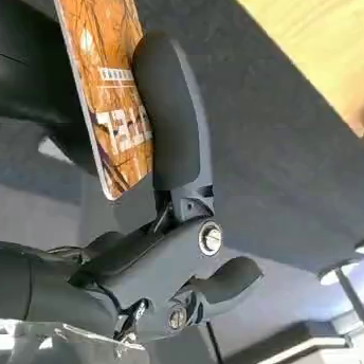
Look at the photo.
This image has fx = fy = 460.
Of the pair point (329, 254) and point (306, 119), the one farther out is point (329, 254).
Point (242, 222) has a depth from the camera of 2.52 m.
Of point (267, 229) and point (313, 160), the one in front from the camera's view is point (313, 160).
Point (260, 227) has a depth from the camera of 2.66 m.
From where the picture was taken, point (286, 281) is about 3.71 m away.
